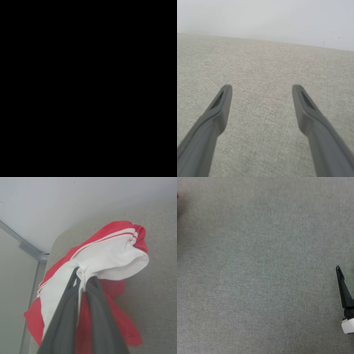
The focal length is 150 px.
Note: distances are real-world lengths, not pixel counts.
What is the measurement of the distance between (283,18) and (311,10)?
0.086 m

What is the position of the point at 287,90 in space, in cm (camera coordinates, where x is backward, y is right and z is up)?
(-19.5, 2.8, -0.3)

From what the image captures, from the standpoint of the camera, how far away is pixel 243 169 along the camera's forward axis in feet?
0.410

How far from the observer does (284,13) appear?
0.455 meters

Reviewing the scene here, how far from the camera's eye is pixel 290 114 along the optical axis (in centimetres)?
16.5

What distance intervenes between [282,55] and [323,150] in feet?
0.748

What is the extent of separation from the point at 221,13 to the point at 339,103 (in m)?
0.533

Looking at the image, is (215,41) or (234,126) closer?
(234,126)

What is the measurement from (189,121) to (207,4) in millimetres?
532

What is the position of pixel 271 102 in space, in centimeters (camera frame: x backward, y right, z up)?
(-18.0, 0.6, -1.6)

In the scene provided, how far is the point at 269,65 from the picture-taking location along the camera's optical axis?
249 millimetres

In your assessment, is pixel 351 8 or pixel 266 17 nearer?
pixel 351 8

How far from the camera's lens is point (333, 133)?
73mm

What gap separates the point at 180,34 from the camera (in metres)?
0.450

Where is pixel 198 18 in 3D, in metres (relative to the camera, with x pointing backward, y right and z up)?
(-0.594, -0.277, 0.290)

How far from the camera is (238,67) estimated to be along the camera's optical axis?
24.6 centimetres

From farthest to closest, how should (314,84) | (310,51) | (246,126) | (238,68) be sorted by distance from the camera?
(310,51) > (238,68) > (314,84) > (246,126)

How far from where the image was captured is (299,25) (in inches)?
18.15

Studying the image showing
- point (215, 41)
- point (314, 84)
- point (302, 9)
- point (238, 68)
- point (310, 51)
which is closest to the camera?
point (314, 84)

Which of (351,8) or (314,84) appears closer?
(314,84)

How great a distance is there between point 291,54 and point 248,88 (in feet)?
0.408

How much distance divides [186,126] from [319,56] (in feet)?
0.787

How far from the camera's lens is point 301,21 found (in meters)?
0.452
